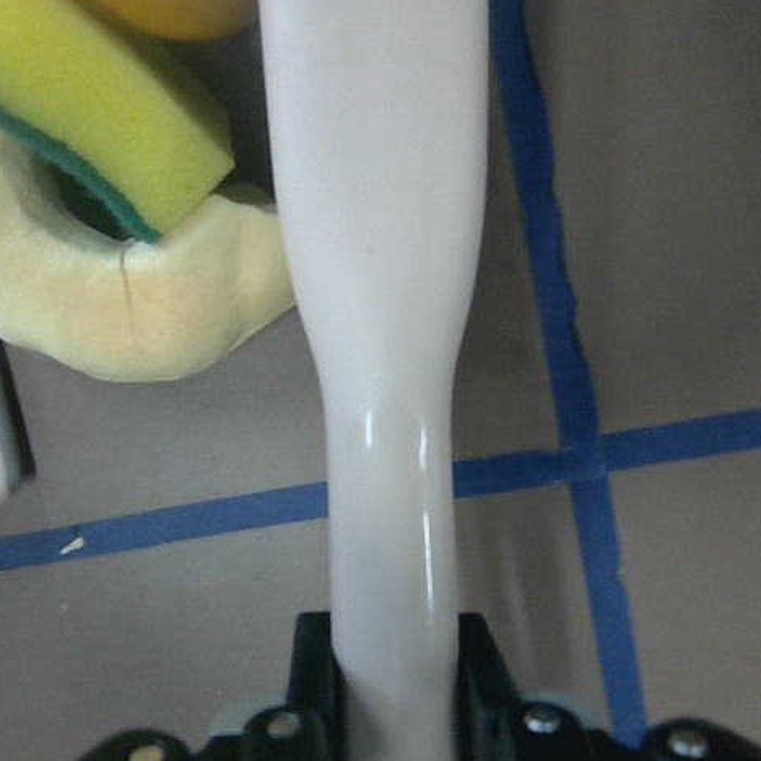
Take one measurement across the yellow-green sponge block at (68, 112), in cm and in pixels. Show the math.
Actual span ≈ 3.0 cm
Endpoints: (39, 152), (123, 38)
Apparent span = √((123 − 39)² + (152 − 38)²) = 142 px
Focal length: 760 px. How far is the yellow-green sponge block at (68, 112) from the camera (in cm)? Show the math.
Distance = focal length × actual span ÷ apparent span = 760 × 3.0 ÷ 142 = 16.1 cm
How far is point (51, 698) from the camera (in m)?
0.226
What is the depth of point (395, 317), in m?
0.139
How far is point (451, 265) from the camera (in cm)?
14.0
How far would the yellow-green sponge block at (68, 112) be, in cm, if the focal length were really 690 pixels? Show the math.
Distance = focal length × actual span ÷ apparent span = 690 × 3.0 ÷ 142 = 14.6 cm
